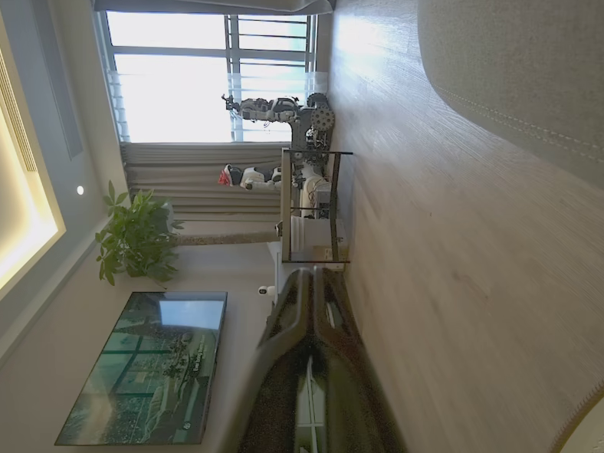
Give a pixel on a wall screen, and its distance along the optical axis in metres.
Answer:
[156,363], 2.387 metres

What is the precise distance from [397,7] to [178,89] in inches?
110.10

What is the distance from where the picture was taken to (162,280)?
124.81 inches

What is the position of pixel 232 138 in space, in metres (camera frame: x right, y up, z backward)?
(-0.701, 0.892, -3.844)

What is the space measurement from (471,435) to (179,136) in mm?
3648

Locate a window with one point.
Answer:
(188, 73)

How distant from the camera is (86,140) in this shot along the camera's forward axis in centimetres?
379.8

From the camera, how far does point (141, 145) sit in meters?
3.81

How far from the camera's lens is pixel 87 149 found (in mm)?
3834

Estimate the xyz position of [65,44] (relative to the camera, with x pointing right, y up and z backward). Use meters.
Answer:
(-2.134, 1.641, -3.391)

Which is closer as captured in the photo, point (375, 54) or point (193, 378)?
point (375, 54)

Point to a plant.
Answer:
(133, 237)

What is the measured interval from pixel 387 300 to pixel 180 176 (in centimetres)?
281.7

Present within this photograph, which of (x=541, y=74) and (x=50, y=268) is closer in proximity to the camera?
(x=541, y=74)

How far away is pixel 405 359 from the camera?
1.50 metres

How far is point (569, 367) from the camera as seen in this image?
24.78 inches

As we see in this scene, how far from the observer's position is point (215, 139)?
12.689 feet

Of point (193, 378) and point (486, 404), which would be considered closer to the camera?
point (486, 404)

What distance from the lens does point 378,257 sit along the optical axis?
1854 millimetres

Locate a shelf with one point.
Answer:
(287, 208)

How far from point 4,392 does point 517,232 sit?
3.00m
